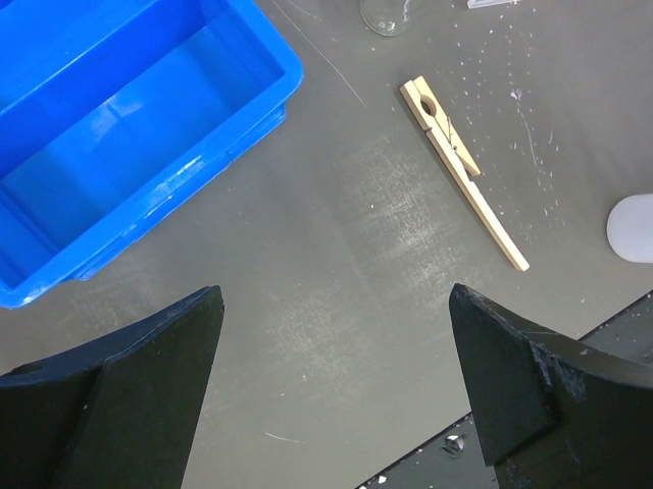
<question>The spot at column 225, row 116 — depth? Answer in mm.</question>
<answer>286 millimeters</answer>
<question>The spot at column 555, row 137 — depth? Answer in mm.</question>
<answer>337 millimeters</answer>
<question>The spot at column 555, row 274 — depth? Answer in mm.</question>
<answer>342 millimeters</answer>
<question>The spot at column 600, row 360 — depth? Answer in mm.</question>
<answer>79 millimeters</answer>
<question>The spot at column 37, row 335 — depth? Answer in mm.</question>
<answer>275 millimeters</answer>
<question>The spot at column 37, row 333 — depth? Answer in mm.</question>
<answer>275 millimeters</answer>
